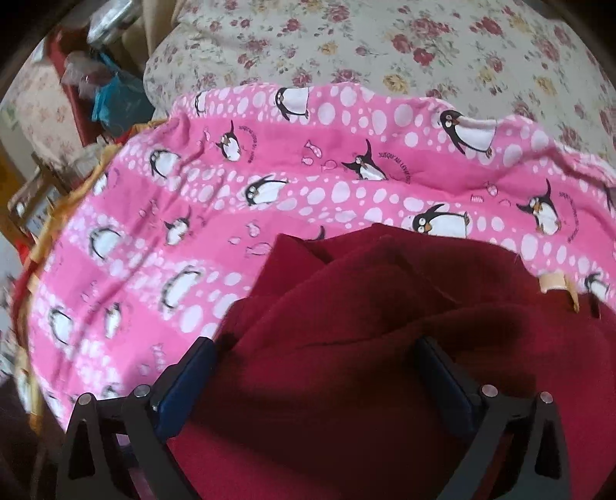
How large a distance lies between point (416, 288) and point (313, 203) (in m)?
0.142

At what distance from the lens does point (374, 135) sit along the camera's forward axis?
7.61 inches

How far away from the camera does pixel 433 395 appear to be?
0.082 m

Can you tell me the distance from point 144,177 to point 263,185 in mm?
187

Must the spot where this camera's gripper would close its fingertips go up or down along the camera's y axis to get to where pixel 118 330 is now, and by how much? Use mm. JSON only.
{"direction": "down", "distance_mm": 27}

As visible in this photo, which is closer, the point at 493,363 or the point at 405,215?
the point at 493,363

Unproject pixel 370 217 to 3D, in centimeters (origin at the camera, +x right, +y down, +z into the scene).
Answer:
(5.4, -5.0, 20.3)

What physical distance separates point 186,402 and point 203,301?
107 millimetres

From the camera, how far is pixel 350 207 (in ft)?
0.703

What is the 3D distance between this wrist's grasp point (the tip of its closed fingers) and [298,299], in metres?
0.031

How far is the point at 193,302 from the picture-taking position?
173 mm

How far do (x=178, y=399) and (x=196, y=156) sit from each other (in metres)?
0.329

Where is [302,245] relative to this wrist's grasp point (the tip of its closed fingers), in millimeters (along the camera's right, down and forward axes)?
(-6, -54, 25)

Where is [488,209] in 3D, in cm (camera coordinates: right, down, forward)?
(16.1, -5.7, 16.3)

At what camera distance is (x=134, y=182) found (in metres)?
0.252

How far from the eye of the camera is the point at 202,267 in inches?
7.69

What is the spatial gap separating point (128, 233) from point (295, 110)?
258 millimetres

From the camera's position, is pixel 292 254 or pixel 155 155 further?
pixel 155 155

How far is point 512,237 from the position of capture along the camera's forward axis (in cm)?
14.5

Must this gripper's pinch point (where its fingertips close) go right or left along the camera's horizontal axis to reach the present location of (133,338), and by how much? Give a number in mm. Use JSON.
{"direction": "left", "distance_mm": 169}

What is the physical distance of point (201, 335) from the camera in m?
0.156

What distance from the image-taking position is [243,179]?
0.271 m

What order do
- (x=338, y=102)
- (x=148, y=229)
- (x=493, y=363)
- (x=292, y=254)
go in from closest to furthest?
(x=493, y=363) → (x=292, y=254) → (x=338, y=102) → (x=148, y=229)

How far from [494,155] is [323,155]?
6.90 inches

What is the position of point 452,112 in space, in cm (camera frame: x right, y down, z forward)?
(11.8, -13.3, 13.6)

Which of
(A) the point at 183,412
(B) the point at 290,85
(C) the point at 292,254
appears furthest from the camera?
(B) the point at 290,85
